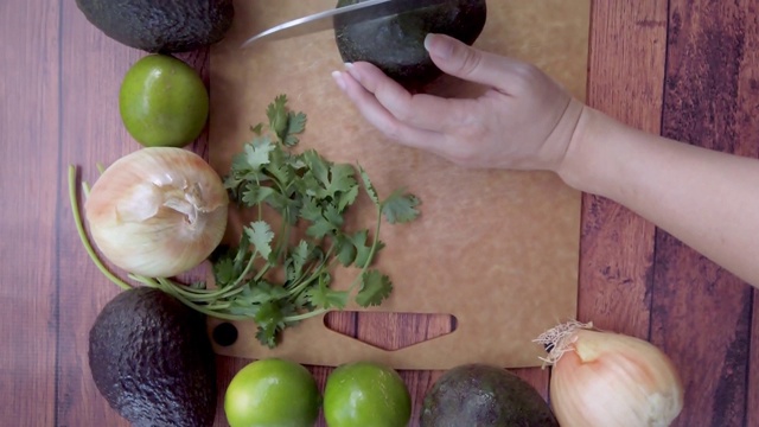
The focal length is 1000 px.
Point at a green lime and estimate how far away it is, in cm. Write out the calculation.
Pixel: (163, 102)
Opposite edges: (140, 59), (186, 144)
Size in pixels = sqrt((186 - 140)^2 + (144 - 59)^2) = 97 px
True size ≈ 5.9 cm
Depth = focal length * true size / size in pixels = 1000 * 5.9 / 97 = 60.8 cm
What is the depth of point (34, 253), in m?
0.655
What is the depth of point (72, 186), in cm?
64.8
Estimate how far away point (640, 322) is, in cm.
63.7
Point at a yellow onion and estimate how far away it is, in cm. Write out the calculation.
Pixel: (158, 211)
Opposite edges: (89, 225), (227, 197)
Size in pixels = sqrt((227 - 89)^2 + (225 - 197)^2) = 141 px
True size ≈ 8.4 cm
Depth = focal length * true size / size in pixels = 1000 * 8.4 / 141 = 59.6 cm
